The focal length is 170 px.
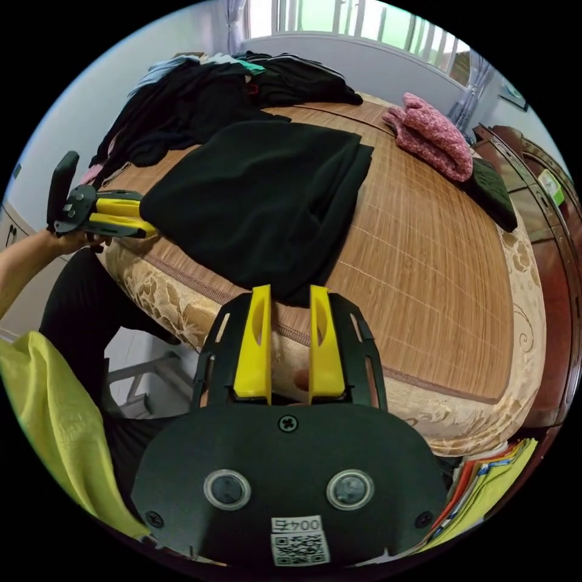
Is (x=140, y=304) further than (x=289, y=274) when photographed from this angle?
Yes

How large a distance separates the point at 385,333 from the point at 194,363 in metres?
0.780

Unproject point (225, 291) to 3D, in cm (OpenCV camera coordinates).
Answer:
(-8.0, -0.5, 19.4)

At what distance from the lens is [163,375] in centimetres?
51.4

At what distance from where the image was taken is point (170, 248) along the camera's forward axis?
20.7 centimetres

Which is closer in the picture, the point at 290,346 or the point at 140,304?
the point at 290,346

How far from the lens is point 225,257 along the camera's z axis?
185 millimetres

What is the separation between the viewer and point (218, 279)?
0.649ft

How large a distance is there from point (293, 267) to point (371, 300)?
102mm

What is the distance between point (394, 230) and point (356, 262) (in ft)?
0.330

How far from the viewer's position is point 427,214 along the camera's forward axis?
24.7cm

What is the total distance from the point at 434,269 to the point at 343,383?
267 millimetres

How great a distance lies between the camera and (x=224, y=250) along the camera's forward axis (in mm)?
184

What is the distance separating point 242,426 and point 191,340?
202 millimetres

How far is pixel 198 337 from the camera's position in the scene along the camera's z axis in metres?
0.192

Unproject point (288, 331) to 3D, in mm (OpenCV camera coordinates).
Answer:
(-3, 39, 179)

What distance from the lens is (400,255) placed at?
214 mm

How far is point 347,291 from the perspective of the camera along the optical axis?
0.192 meters

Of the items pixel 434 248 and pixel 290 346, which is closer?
pixel 290 346

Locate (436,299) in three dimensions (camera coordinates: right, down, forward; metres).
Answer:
(0.215, 0.007, 0.195)

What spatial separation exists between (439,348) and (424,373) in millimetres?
44
